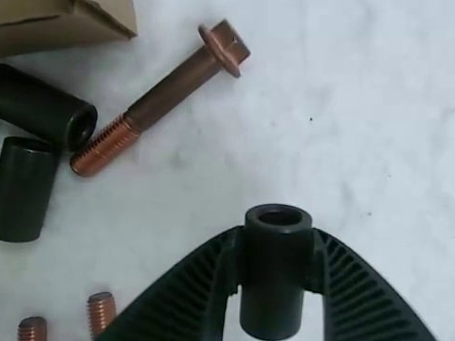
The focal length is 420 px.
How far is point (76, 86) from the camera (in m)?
0.155
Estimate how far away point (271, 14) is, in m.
0.150
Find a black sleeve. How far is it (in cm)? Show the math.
Location: (273, 280)
Endpoints: (278, 340), (285, 204)
Apparent size = √((285 - 278)² + (340 - 204)²) = 136 px
Actual size ≈ 4.0 cm
Depth = focal length · actual size / apparent size = 420 · 4.0 / 136 = 12.4 cm
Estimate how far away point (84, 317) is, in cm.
16.2
